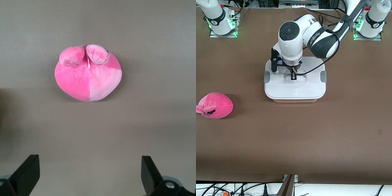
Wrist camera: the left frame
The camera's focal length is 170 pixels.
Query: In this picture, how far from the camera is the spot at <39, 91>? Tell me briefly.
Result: 0.580 metres, roughly.
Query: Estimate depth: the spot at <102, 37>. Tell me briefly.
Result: It's roughly 0.540 metres from the lens.
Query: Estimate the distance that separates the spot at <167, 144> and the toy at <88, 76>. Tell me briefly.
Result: Somewhere around 0.391 metres.
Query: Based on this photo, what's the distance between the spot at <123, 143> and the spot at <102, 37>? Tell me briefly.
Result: approx 0.363 metres
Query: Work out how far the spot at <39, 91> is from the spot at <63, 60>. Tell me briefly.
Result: About 0.240 metres.
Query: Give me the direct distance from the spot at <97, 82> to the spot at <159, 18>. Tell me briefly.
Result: Just about 0.295 metres.
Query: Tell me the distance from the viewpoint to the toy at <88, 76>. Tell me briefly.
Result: It's roughly 0.418 metres from the lens.
